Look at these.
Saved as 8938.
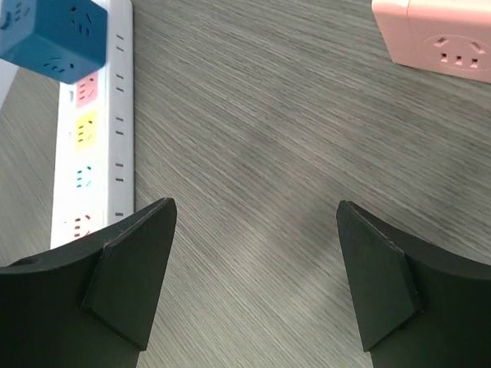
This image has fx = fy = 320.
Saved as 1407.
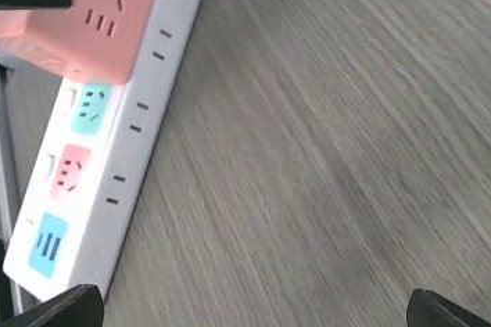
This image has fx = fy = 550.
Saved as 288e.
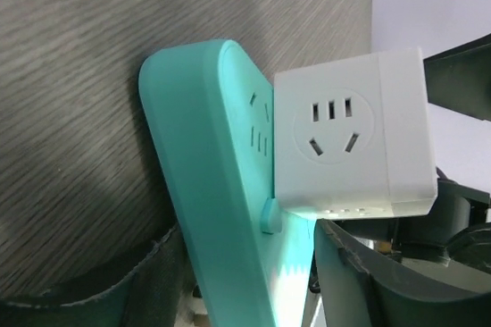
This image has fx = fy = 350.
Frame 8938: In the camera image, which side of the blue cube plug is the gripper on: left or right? Right
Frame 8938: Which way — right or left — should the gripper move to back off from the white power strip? Right
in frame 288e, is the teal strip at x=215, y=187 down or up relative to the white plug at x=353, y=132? Down
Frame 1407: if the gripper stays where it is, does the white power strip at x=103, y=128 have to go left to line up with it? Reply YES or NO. NO
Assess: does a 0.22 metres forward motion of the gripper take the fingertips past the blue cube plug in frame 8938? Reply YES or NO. YES
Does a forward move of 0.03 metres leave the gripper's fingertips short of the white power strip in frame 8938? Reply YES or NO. YES
